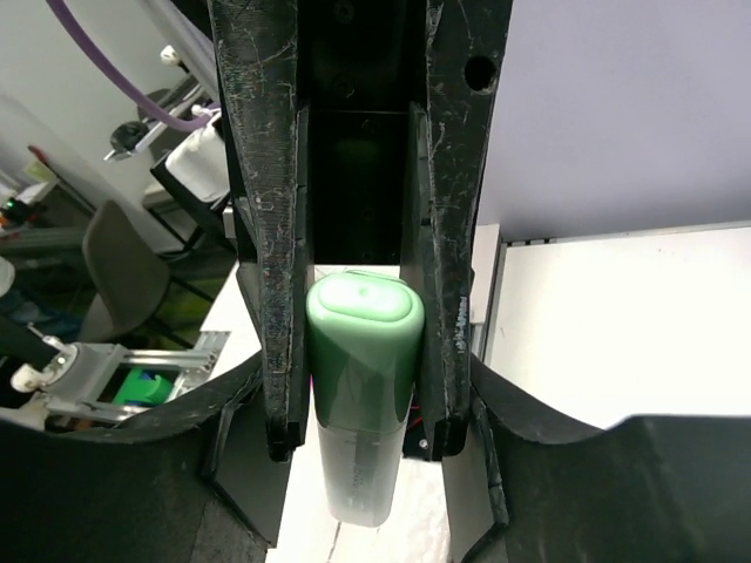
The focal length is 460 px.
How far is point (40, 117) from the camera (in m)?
2.17
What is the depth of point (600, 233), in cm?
71.4
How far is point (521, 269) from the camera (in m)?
0.70
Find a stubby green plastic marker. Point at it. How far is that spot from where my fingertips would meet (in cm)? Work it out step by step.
Where the fingertips would meet: at (367, 337), depth ≈ 14.9 cm
Stubby green plastic marker: at (366, 319), depth ≈ 9.0 cm
Ahead = object depth − fingertip depth = 9.0 − 14.9 = -5.9 cm
Right of the fingertips ≈ 0.2 cm
Down from the fingertips ≈ -1.1 cm
Straight-line distance = √(ahead² + right² + down²) = √((-5.9)² + 0.2² + (-1.1)²) = 6.0 cm
